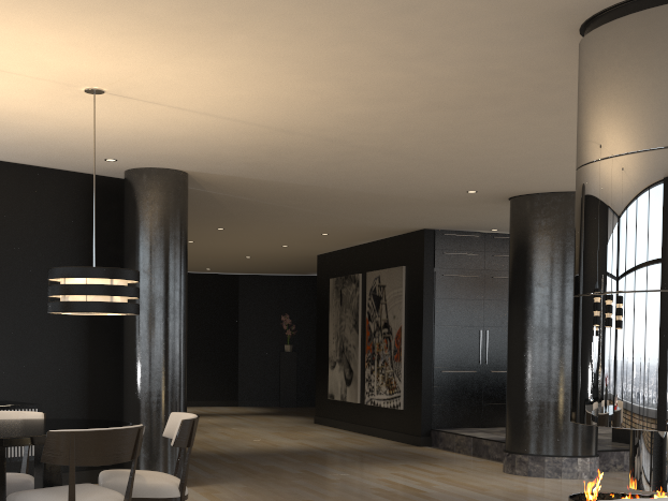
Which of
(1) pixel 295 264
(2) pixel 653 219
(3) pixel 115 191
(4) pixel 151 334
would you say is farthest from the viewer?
(1) pixel 295 264

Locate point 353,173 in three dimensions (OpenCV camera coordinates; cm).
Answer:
(17, -65, 835)

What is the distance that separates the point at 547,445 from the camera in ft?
29.7

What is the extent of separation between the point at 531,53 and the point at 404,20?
0.83 m

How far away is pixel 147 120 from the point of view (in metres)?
6.47

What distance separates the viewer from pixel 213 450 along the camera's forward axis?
11.0m

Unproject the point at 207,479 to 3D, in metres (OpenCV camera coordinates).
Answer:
(-1.17, 2.11, 8.56)

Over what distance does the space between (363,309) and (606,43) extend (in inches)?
372

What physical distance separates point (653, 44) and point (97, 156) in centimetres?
471

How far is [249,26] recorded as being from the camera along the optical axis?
4634mm

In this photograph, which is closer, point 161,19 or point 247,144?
point 161,19

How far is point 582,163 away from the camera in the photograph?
4503 millimetres

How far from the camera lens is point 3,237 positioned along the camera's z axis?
7.77 meters

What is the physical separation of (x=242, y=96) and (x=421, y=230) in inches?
256

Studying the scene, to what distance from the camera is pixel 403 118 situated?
6413 millimetres

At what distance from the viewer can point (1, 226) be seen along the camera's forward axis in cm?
777

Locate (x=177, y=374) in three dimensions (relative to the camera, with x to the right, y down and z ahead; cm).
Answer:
(-134, 106, 804)

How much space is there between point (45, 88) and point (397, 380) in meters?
7.64

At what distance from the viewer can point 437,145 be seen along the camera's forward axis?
723cm

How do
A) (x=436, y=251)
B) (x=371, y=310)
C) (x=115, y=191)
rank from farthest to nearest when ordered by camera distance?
(x=371, y=310)
(x=436, y=251)
(x=115, y=191)

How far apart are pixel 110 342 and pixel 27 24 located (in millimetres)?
4265

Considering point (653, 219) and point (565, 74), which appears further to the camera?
point (565, 74)

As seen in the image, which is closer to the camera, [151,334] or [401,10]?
[401,10]
